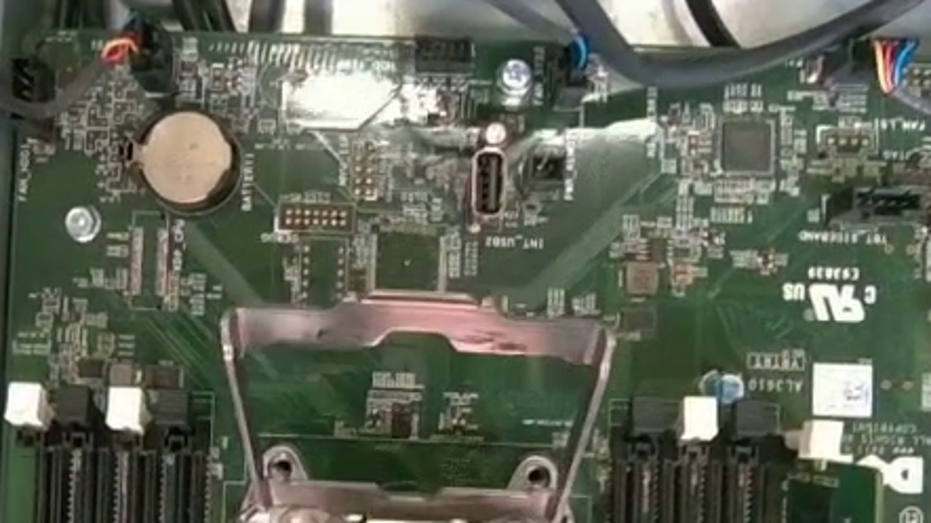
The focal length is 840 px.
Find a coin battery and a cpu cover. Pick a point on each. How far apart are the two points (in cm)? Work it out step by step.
Coin battery: at (188, 163), depth ≈ 17.9 cm
Cpu cover: at (420, 332), depth ≈ 18.4 cm
Gap in the image plane ≈ 6.1 cm
Depth gap = 18.4 - 17.9 = 0.5 cm
Distance = √(gap in the image plane² + depth gap²) = √(6.1² + 0.5²) = 6.1 cm
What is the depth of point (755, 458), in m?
0.175
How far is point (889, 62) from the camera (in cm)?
16.5
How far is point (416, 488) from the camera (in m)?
0.182
